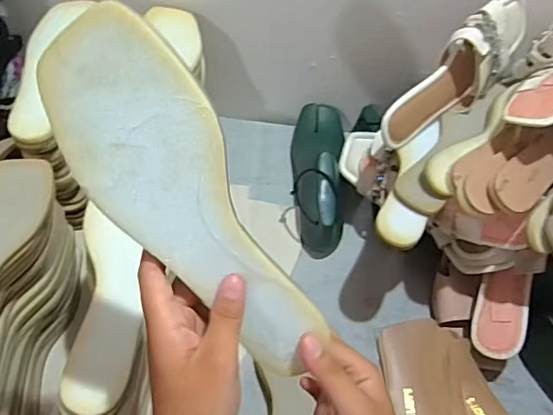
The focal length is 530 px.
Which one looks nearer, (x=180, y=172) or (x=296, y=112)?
(x=180, y=172)

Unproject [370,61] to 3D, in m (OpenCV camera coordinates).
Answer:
(0.130, -0.204, 0.752)

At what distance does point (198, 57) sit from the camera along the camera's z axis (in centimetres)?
65.9

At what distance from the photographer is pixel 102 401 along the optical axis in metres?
0.41

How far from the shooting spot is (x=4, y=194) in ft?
1.62

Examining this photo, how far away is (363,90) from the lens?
0.80 meters

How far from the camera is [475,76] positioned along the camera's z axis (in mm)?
656

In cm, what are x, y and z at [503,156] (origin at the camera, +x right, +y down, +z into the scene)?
(24.7, -5.6, 59.0)

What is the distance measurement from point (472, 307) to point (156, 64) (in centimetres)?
52.6

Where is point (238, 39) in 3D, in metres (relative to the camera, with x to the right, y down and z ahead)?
(-0.054, -0.236, 0.747)

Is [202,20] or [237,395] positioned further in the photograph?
[202,20]

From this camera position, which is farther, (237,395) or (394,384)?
(394,384)

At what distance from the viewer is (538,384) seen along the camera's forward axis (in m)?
0.66

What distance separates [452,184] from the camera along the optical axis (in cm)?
58.1

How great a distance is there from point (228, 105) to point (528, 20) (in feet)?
1.40

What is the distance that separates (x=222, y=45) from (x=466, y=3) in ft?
1.06

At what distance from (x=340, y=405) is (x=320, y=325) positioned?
4.9 cm

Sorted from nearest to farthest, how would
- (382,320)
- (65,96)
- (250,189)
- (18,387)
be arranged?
(65,96) < (18,387) < (382,320) < (250,189)

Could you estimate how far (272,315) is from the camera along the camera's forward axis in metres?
0.33

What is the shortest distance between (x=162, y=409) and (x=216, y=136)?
0.15 m

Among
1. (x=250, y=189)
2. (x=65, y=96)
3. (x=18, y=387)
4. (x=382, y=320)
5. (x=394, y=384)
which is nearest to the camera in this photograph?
(x=65, y=96)

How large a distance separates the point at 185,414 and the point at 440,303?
0.47 meters

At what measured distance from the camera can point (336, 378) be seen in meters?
0.32
